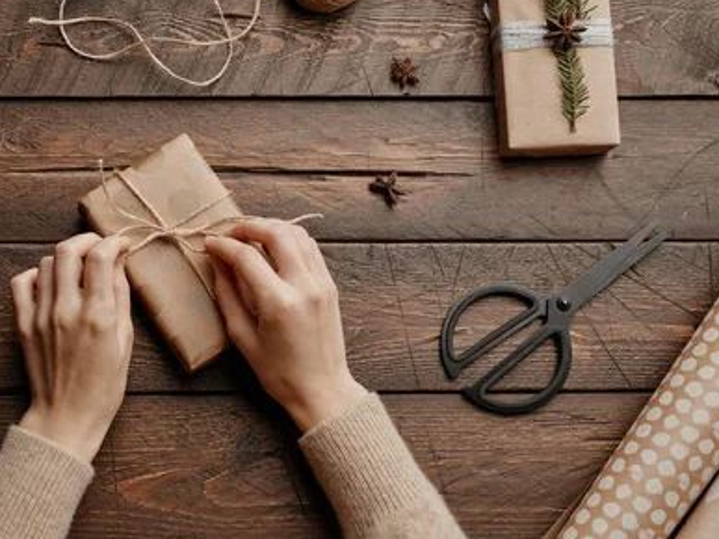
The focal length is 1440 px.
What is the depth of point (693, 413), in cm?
95.8
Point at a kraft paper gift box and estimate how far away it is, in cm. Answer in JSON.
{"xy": [164, 257], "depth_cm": 99.2}
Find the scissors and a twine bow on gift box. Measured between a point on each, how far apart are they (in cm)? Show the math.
Scissors: pixel (547, 331), depth ≈ 100.4 cm
Twine bow on gift box: pixel (179, 225), depth ≈ 99.4 cm
Offset in the image plane ≈ 26.6 cm
Depth offset = 100.4 - 99.4 = 1.0 cm
Straight-line distance = √(offset in the image plane² + depth offset²) = √(26.6² + 1.0²) = 26.6 cm
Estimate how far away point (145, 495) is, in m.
0.993
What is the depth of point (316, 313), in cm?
97.2
